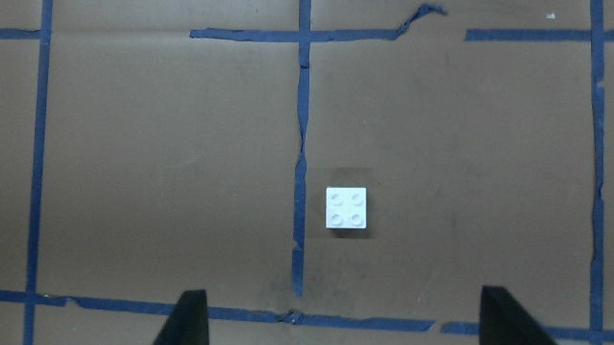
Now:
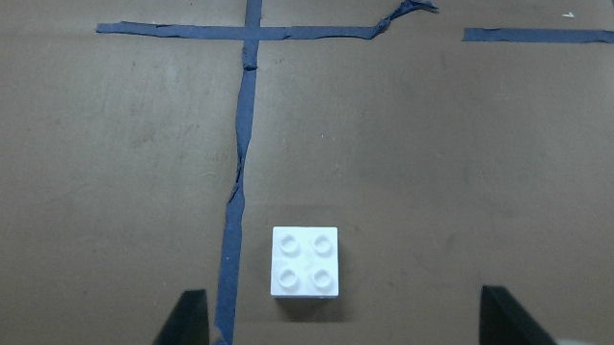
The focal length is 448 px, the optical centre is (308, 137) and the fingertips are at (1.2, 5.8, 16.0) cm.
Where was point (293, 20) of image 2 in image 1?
[335, 25]
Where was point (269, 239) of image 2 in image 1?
[323, 191]
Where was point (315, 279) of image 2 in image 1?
[352, 219]
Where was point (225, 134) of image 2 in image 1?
[290, 118]
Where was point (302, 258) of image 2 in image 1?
[344, 207]
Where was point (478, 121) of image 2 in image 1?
[468, 107]
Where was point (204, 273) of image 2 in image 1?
[285, 209]
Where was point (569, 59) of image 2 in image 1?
[544, 55]
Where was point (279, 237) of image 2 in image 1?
[330, 194]
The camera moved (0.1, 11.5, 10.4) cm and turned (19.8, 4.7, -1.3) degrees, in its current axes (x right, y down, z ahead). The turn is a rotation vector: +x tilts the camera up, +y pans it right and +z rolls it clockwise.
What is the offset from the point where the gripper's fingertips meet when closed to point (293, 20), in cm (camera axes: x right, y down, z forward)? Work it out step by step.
Match in image 1: (335, 25)
Lens distortion: small
With the camera's turn undone = (335, 25) rotated by (-19.8, -4.7, 1.3) degrees = (298, 183)
Disparity in y = 183 - 20 = 163 px
Pixels from centre = 183 - 137 = 46 px
Depth = (focal length * move down - pixels from centre * move ahead) / disparity = (448 * 11.5 - 46 * 10.4) / 163 = (5152 - 478.4) / 163 = 4673.6 / 163 = 28.7 cm
Right of the camera = (x - centre x) * depth / focal length = (293 - 308) * 28.7 / 448 = -1.0 cm
Down from the camera = (y - centre y) * depth / focal length = (20 - 137) * 28.7 / 448 = -7.5 cm
Offset = (right, down, depth) - fingertips = (-1.0, -7.5, 28.7) - (1.2, 5.8, 16.0) = (-2.2, -13.3, 12.7) cm
If I closed now, would that point be between the fingertips? no
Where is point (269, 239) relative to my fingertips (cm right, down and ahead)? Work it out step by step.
Match in image 1: (323, 191)
Lens distortion: small
With the camera's turn undone = (323, 191) rotated by (-19.8, -4.7, 1.3) degrees = (282, 362)
Disparity in y = 362 - 239 = 123 px
Pixels from centre = 362 - 137 = 225 px
Depth = (focal length * move down - pixels from centre * move ahead) / disparity = (448 * 11.5 - 225 * 10.4) / 123 = (5152 - 2340) / 123 = 2812 / 123 = 22.9 cm
Right of the camera = (x - centre x) * depth / focal length = (269 - 308) * 22.9 / 448 = -2.0 cm
Down from the camera = (y - centre y) * depth / focal length = (239 - 137) * 22.9 / 448 = 5.2 cm
Offset = (right, down, depth) - fingertips = (-2.0, 5.2, 22.9) - (1.2, 5.8, 16.0) = (-3.2, -0.6, 6.9) cm
If I closed now, would that point be between the fingertips? no
